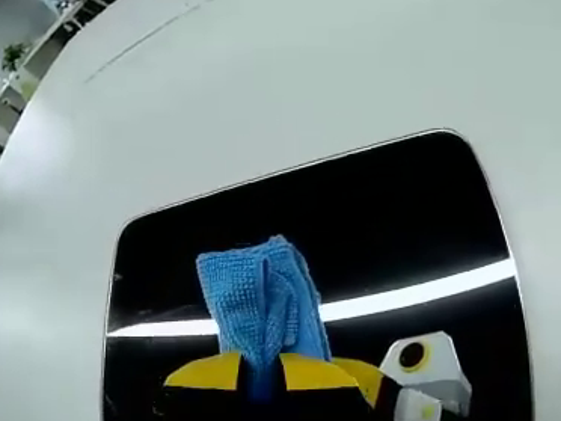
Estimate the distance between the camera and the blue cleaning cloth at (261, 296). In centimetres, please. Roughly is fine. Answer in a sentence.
The photo places the blue cleaning cloth at (261, 296) at a depth of 11 cm.

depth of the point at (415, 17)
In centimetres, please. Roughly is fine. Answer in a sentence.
The point at (415, 17) appears at a camera distance of 19 cm.

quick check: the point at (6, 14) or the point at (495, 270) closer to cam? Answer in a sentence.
Of the two, the point at (6, 14) and the point at (495, 270), the one nearest the camera is the point at (495, 270).

